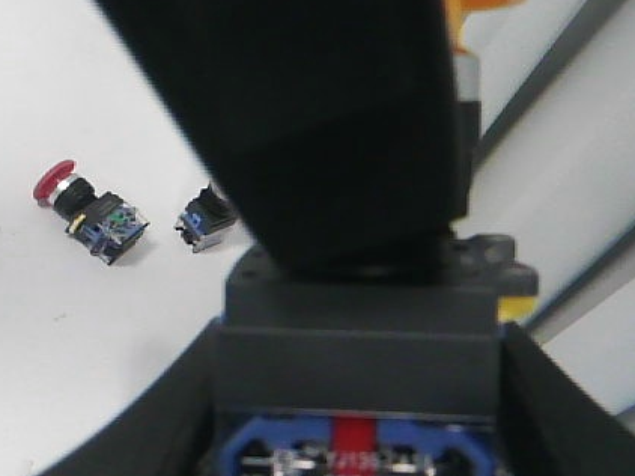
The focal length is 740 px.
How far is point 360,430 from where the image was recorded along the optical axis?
88 mm

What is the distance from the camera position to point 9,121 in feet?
1.98

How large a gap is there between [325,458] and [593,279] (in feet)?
1.49

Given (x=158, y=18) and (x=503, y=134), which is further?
(x=503, y=134)

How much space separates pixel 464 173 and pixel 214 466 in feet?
0.15

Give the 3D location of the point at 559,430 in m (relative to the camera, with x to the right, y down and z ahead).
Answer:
(0.026, 0.021, 0.081)

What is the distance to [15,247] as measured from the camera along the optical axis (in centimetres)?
53.9

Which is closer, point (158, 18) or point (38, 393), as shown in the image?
point (158, 18)

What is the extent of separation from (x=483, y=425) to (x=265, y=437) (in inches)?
1.01

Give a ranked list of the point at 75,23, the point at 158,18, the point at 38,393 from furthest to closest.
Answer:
the point at 75,23 → the point at 38,393 → the point at 158,18

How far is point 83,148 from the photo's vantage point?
0.62 m

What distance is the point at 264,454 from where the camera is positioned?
0.09 metres

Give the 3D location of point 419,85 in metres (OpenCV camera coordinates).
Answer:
(0.011, -0.016, 0.077)

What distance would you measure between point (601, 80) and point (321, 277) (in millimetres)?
405

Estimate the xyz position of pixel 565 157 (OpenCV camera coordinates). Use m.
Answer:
(0.159, -0.051, 0.466)

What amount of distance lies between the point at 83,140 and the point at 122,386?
22.2 centimetres

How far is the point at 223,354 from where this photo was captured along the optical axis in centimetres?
9.1

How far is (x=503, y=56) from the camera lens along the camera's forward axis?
0.49 metres

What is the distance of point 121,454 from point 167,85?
0.04 m

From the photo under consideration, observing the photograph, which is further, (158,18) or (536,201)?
(536,201)

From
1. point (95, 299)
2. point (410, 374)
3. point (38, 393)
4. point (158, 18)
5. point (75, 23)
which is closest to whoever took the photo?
point (158, 18)

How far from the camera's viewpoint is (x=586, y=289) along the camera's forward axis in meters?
0.50

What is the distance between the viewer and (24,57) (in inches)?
25.72
